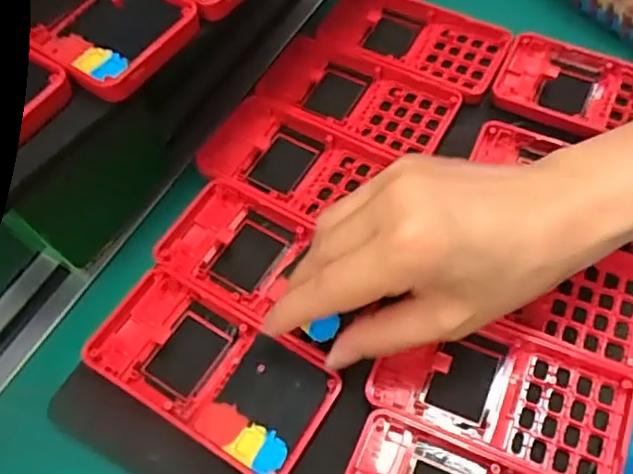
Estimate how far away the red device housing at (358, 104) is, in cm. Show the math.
Edge pixels: (276, 60), (446, 133)
Physical size ≈ 11.8 cm
Size in the image = √((446 − 276)² + (133 − 60)²) = 185 px
Focal length ≈ 630 px
Depth = focal length × physical size ÷ size in the image = 630 × 11.8 ÷ 185 = 40.2 cm
